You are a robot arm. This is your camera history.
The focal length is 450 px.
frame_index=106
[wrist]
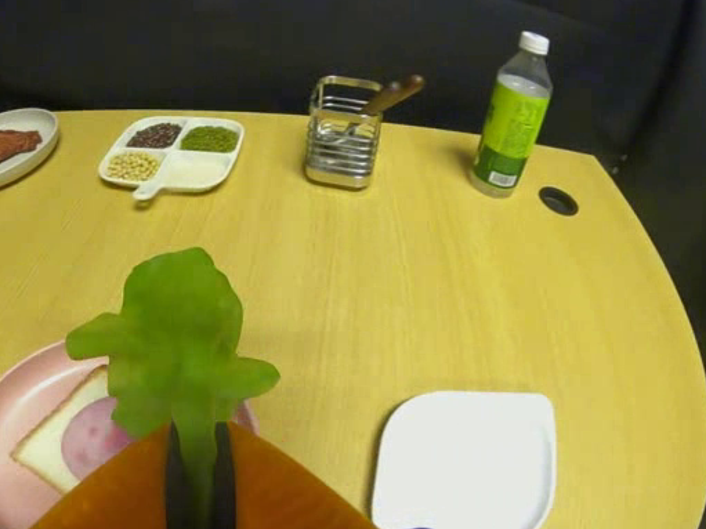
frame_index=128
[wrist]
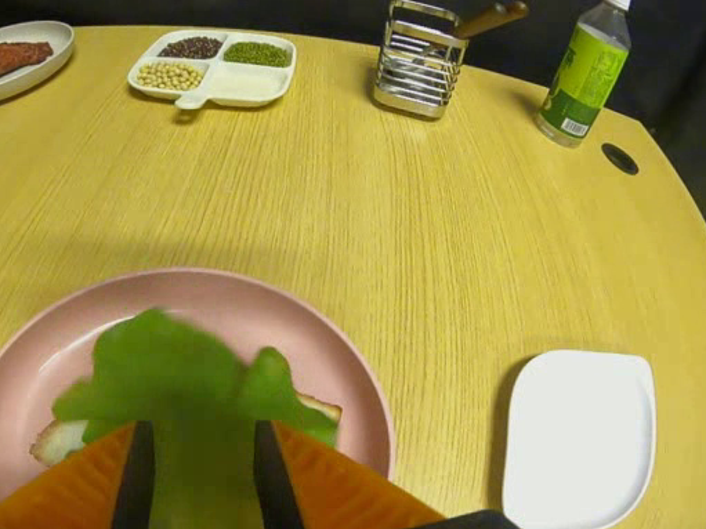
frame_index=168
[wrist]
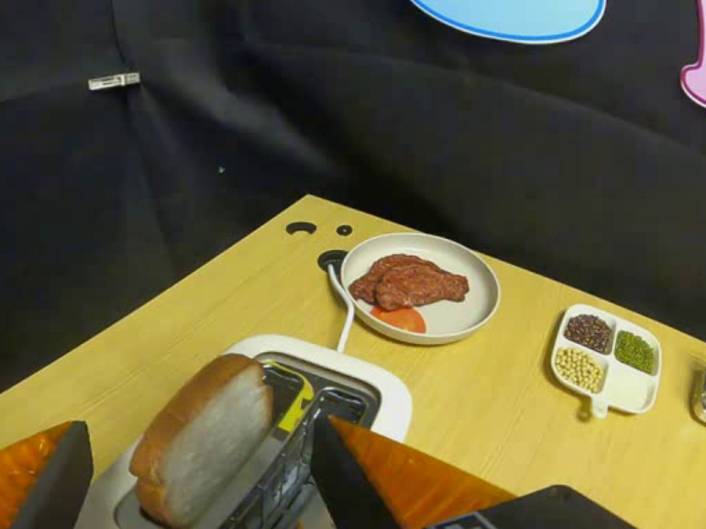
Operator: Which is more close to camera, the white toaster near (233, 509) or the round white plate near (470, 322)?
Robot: Closer: the white toaster
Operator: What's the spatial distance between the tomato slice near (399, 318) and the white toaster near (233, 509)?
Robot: ~369 millimetres
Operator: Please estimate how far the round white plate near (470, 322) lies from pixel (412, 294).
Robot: Best guess: 82 millimetres.
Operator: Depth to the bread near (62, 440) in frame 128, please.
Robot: Roughly 154 millimetres.
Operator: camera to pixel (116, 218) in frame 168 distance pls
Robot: The depth is 792 millimetres.
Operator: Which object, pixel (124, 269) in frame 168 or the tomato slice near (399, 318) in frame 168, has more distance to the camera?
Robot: I think pixel (124, 269) in frame 168.
